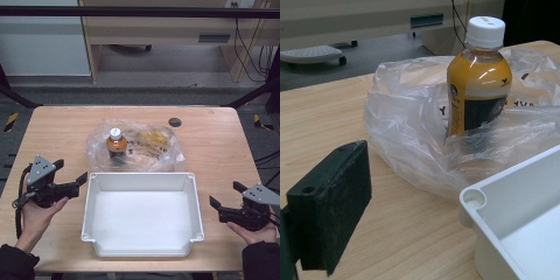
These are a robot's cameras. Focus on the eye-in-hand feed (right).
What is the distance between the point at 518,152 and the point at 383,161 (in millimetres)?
168

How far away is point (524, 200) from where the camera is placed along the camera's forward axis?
22.2cm

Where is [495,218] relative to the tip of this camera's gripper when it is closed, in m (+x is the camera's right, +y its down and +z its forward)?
(0.045, 0.061, 0.101)

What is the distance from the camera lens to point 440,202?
0.868 feet

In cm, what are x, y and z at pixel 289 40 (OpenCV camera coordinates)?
(-62.2, -47.9, 125.4)

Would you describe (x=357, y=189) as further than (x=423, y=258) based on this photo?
No

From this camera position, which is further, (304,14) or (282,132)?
(304,14)

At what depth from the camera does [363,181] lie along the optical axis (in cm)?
9.3

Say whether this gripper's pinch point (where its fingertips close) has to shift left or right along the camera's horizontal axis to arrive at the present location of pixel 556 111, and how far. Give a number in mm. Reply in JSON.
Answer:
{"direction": "right", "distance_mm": 100}

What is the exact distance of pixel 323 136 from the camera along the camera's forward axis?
34.8cm

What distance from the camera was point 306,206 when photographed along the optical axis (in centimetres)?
6.5

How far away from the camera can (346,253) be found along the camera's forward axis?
226 mm

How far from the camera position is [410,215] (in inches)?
9.97

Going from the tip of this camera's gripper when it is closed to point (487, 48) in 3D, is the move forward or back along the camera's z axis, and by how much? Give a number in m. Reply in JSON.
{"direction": "forward", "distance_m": 0.085}

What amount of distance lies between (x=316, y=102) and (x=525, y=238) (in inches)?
13.88

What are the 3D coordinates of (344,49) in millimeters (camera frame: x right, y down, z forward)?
(-593, -719, 2050)

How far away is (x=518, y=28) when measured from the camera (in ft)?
4.594

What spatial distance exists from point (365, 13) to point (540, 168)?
1359 mm

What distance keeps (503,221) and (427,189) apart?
78 mm

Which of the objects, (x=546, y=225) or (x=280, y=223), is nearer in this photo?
(x=280, y=223)

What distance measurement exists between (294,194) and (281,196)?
23.9cm

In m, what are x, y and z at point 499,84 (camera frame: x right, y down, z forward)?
(0.067, -0.046, 0.206)

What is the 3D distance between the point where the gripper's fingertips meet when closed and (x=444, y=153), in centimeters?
10.5

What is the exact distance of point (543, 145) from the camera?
20.6 centimetres

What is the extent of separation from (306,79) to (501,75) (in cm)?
171.2

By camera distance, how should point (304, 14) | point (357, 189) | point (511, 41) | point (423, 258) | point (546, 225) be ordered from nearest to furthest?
point (357, 189)
point (423, 258)
point (546, 225)
point (304, 14)
point (511, 41)

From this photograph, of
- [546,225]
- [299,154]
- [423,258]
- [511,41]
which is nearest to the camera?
[423,258]
